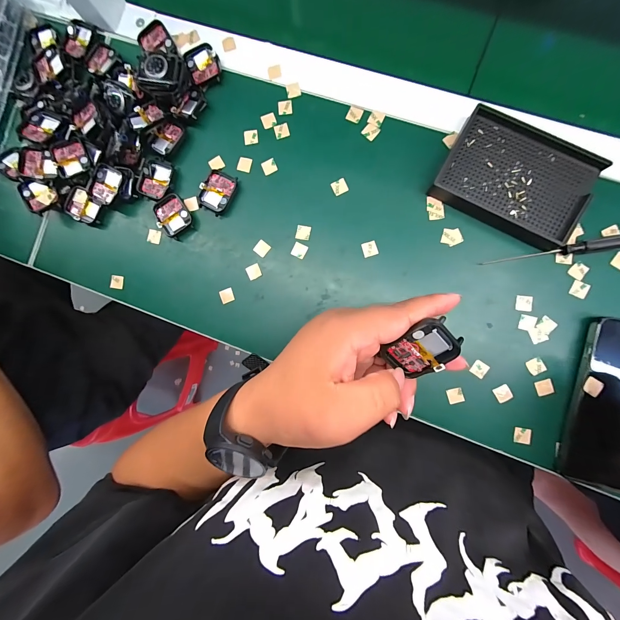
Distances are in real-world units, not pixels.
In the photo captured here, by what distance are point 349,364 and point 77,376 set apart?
1.872 feet

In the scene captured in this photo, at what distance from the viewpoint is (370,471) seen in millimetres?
238

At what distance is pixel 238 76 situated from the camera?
32.5cm

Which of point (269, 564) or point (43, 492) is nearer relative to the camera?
point (269, 564)

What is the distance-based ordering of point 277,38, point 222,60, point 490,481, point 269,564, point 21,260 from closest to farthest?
point 269,564, point 490,481, point 222,60, point 21,260, point 277,38

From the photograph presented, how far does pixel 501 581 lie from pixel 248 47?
0.54 m

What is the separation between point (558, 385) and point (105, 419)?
723 millimetres

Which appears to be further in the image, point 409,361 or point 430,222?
point 430,222

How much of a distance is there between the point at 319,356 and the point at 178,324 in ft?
0.76

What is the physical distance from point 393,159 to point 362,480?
0.32 meters

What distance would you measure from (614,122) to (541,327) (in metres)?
0.31

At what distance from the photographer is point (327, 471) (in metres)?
0.23

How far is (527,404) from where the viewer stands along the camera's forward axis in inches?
11.48

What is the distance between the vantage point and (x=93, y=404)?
0.50m

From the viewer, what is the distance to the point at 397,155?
0.31 metres

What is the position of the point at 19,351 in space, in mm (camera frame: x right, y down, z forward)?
(-451, 65, 438)

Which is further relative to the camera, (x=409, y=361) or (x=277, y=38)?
(x=277, y=38)

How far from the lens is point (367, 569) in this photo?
161 millimetres

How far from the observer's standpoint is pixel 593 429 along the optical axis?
0.928 feet

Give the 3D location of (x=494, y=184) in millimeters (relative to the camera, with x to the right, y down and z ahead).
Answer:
(185, -127, 284)

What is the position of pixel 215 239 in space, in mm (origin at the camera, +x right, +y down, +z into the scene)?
(-110, -82, 331)

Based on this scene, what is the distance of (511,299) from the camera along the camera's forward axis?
0.29m

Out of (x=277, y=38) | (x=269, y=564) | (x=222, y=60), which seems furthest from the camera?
(x=277, y=38)
